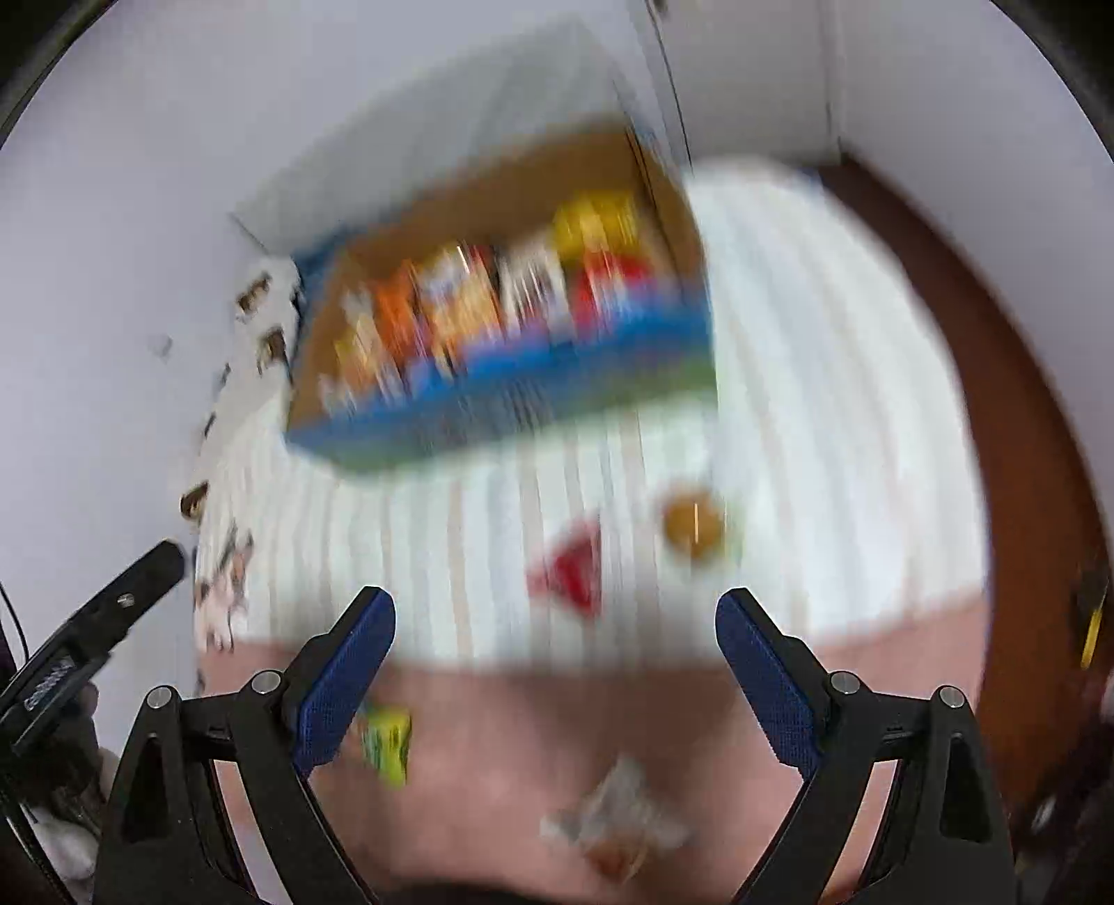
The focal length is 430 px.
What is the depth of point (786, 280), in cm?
29.0
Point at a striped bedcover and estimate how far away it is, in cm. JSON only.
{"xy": [833, 441], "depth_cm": 24.4}
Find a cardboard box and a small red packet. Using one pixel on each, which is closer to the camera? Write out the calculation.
Cardboard box: at (500, 202), depth ≈ 36.5 cm
Small red packet: at (570, 573), depth ≈ 29.3 cm
Depths: 29.3 < 36.5
Answer: small red packet
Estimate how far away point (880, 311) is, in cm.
24.3
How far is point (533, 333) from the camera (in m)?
0.34
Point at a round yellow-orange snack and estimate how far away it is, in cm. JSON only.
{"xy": [694, 526], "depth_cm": 25.5}
